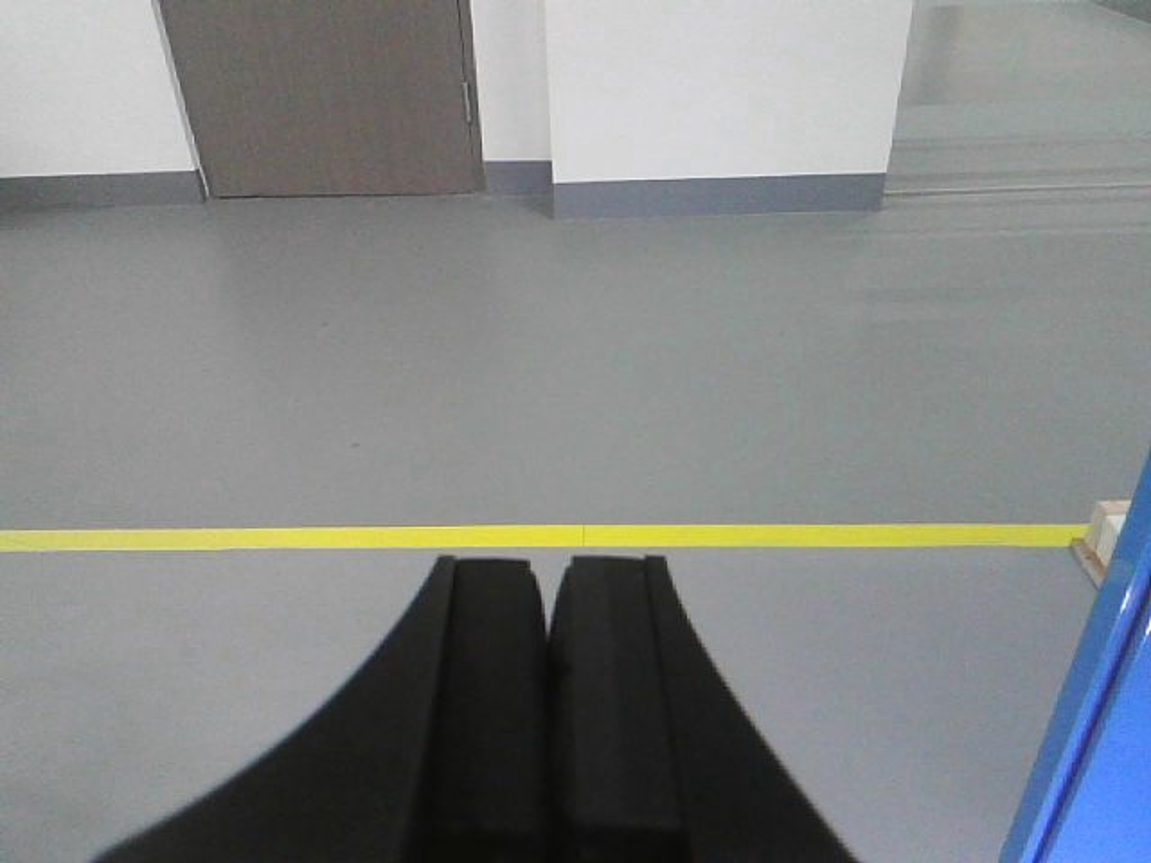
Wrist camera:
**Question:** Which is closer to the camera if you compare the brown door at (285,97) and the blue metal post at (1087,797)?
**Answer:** The blue metal post.

